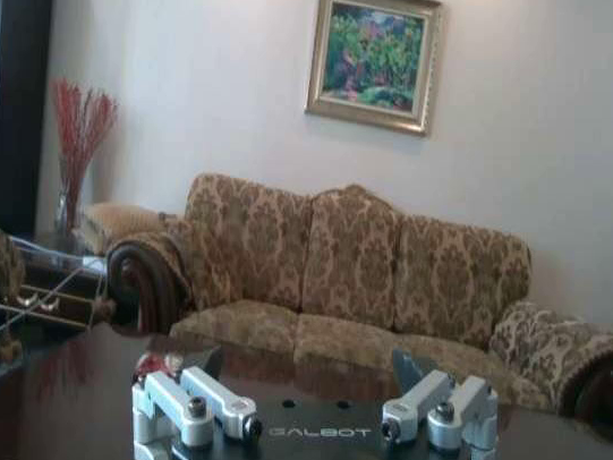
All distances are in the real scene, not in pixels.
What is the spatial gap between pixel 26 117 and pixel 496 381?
285.8 centimetres

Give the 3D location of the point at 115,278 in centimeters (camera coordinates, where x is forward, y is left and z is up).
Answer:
(151.8, 81.4, -15.3)

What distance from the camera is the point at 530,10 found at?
93.24 inches

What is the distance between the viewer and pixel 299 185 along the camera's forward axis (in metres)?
2.402

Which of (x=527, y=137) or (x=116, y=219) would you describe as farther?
(x=527, y=137)

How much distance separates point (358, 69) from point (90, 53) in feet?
5.897

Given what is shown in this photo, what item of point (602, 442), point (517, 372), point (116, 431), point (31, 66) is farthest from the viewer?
point (31, 66)

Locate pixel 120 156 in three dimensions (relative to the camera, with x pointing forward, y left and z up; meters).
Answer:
(2.411, 1.251, 0.371)

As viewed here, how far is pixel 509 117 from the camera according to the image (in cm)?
237.7

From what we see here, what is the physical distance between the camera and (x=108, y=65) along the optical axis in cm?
240.4

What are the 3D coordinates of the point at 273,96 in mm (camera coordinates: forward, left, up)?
(2396, 214, 655)

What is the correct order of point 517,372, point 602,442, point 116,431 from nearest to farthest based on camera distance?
point 116,431, point 602,442, point 517,372

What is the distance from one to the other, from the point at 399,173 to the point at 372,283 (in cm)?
63.7

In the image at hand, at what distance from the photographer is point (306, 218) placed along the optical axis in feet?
7.035

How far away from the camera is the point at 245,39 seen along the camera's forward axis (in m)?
2.390

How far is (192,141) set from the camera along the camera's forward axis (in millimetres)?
2404

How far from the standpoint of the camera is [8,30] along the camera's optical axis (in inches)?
80.43

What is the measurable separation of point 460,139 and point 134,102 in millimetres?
2148

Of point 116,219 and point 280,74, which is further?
point 280,74

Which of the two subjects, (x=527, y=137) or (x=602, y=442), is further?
(x=527, y=137)

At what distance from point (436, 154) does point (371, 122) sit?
0.447m

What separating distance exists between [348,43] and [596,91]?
156.3 centimetres

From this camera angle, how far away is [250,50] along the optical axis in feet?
7.844
